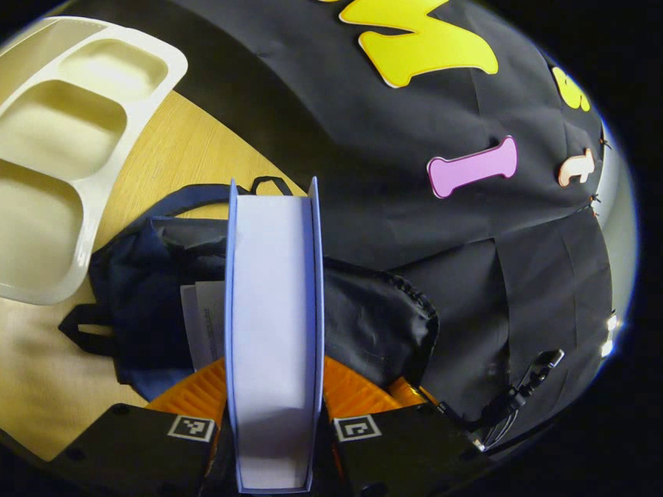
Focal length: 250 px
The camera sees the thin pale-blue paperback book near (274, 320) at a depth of 3.9 inches.
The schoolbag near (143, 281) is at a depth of 7.7 inches.
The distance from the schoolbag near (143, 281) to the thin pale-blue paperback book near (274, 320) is 7.5 inches.
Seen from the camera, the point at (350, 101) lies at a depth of 14.9 inches.
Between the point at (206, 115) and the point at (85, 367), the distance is 19.9 inches.
